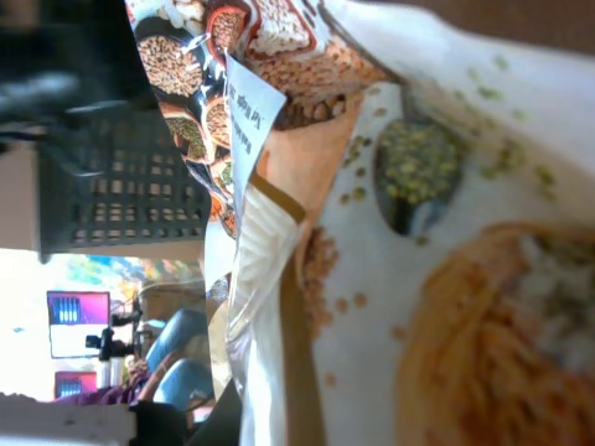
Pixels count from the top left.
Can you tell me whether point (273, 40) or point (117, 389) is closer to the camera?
point (273, 40)

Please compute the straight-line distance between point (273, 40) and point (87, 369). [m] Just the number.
3.01

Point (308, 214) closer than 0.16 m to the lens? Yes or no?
Yes.

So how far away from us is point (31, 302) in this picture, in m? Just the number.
2.57

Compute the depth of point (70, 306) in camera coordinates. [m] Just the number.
2.52

